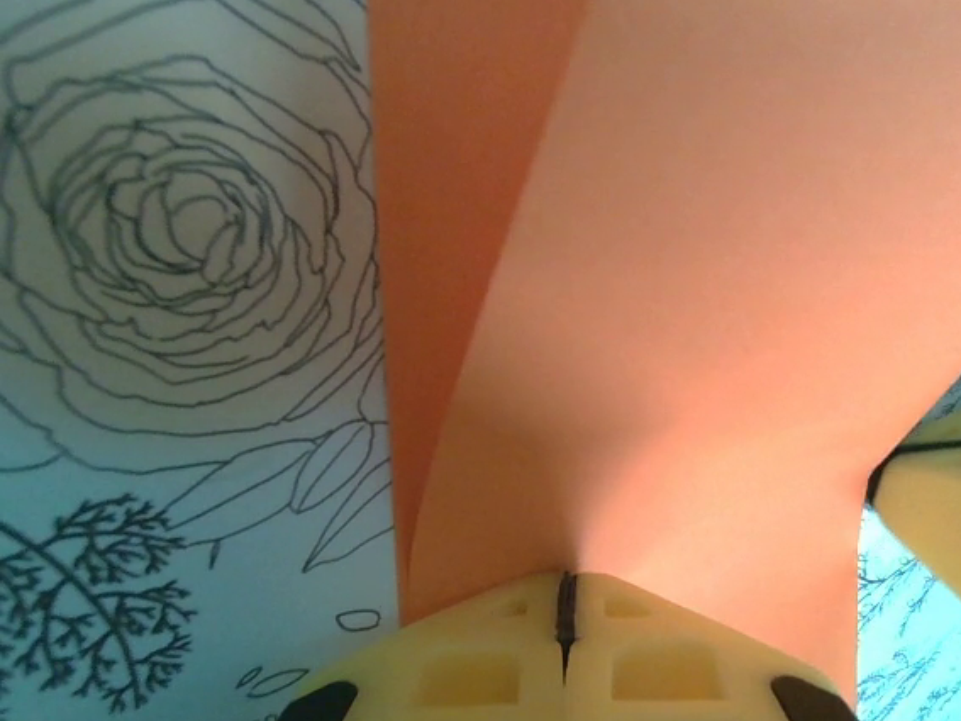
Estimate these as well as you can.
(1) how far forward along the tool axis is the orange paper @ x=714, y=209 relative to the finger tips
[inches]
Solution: about 0.3 inches
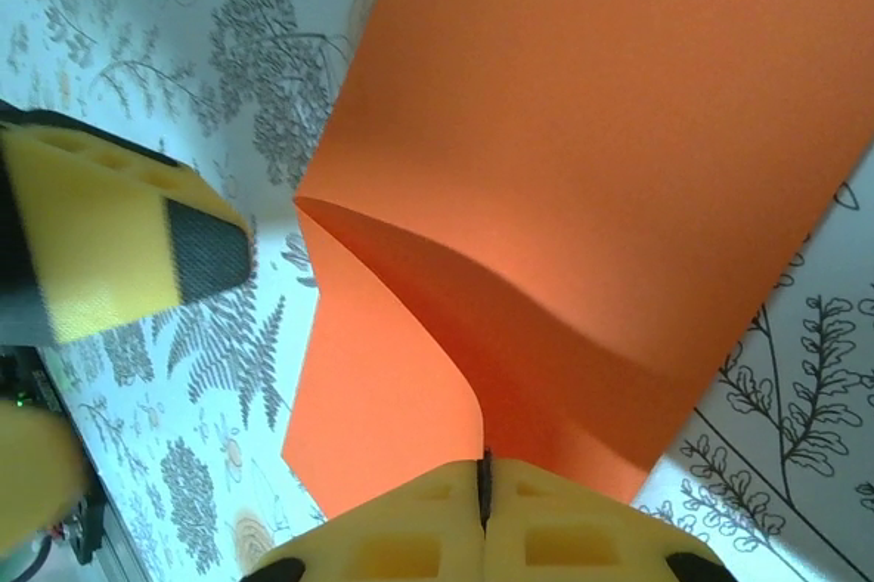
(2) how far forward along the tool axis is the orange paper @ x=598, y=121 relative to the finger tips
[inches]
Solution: about 1.2 inches
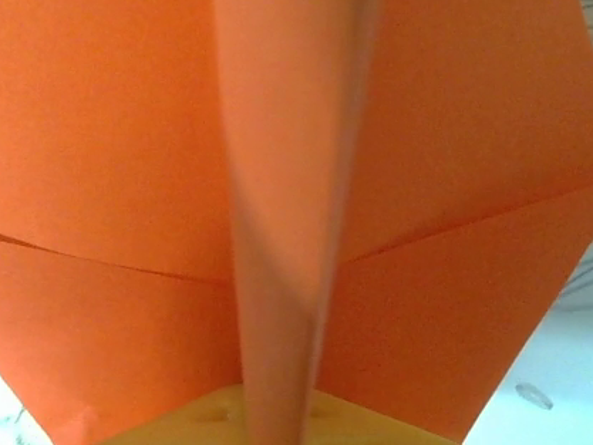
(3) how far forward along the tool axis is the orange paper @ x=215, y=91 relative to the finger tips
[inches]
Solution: about 0.6 inches
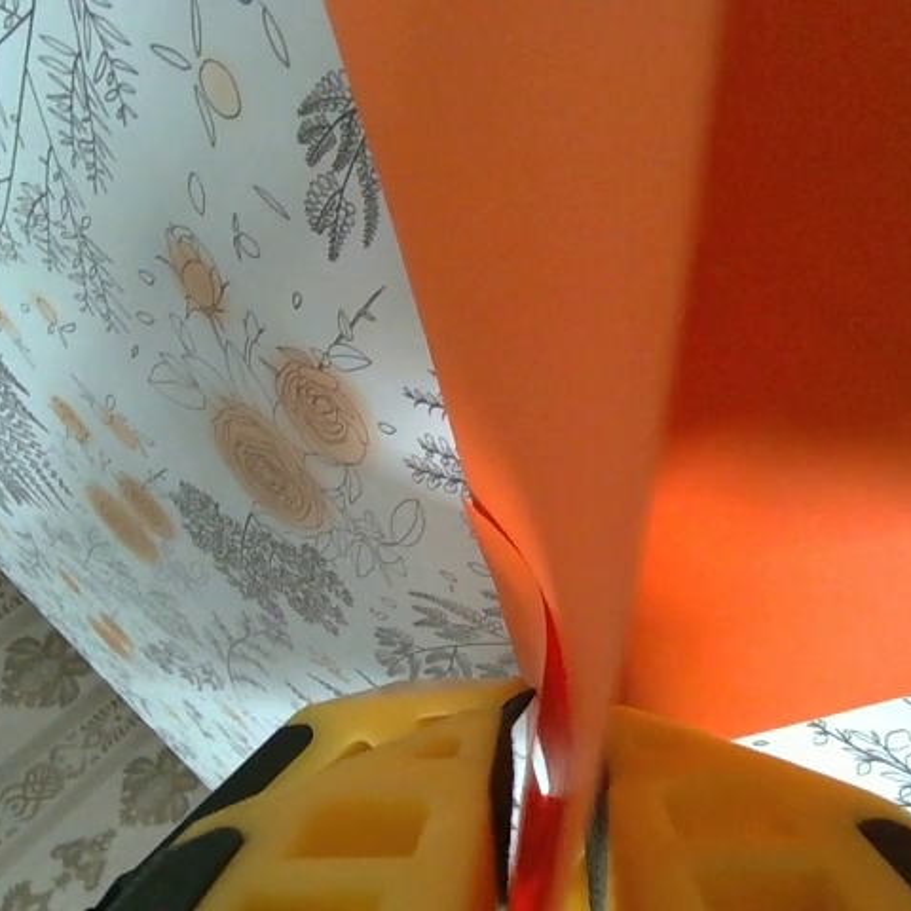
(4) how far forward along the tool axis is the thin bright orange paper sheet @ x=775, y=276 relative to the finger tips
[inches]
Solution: about 0.5 inches
